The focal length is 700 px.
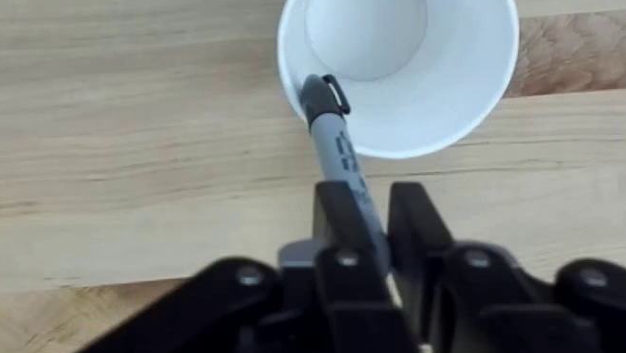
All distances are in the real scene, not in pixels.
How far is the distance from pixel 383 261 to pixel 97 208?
24.1 centimetres

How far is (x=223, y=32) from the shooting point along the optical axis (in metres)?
0.357

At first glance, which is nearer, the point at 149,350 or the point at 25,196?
the point at 149,350

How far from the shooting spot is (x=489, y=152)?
0.395 meters

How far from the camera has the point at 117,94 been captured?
356mm

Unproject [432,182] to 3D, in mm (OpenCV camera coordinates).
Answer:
(65, 3, 393)

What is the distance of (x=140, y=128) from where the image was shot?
0.361m

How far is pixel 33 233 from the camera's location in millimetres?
364

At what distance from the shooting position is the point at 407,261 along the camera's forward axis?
155 millimetres

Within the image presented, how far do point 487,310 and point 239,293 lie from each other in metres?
0.039

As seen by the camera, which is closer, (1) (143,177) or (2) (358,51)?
(2) (358,51)

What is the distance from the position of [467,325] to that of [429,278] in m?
0.023

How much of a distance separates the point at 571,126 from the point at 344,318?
0.329m

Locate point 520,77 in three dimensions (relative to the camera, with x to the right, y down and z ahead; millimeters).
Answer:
(110, -54, 388)

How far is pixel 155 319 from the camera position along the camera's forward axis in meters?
0.106

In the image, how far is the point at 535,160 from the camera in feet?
1.311

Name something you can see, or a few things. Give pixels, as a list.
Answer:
- white-lined cup (453, 54)

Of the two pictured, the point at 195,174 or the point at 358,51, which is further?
the point at 195,174
